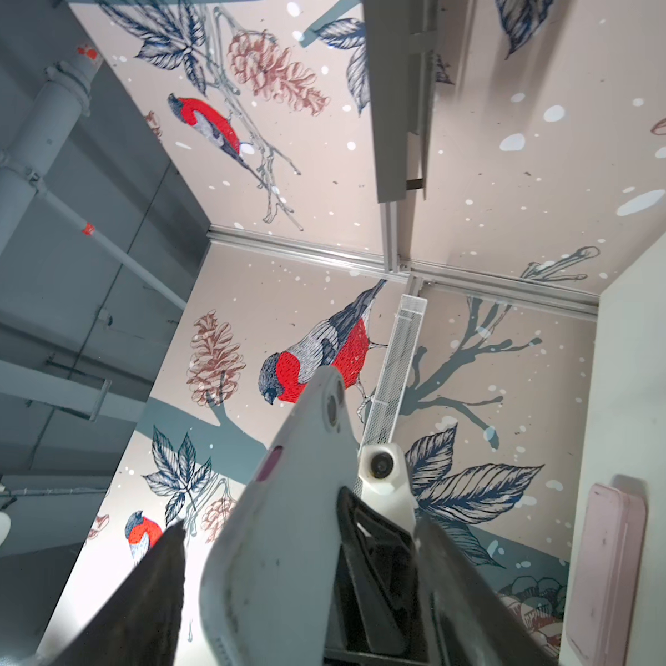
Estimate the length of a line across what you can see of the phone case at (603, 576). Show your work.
Actual size ≈ 7.3 cm
Endpoints: (575, 572), (636, 581)
Size in the image = √((636 - 575)² + (581 - 572)²) = 62 px
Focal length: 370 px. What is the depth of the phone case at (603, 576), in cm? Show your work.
Distance from the camera = focal length × actual size / size in the image = 370 × 7.3 / 62 = 43.6 cm
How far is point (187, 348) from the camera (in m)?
1.01
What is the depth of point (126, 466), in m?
0.94
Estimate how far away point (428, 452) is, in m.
0.78
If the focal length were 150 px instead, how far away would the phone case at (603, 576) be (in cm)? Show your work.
Distance from the camera = focal length × actual size / size in the image = 150 × 7.3 / 62 = 17.7 cm
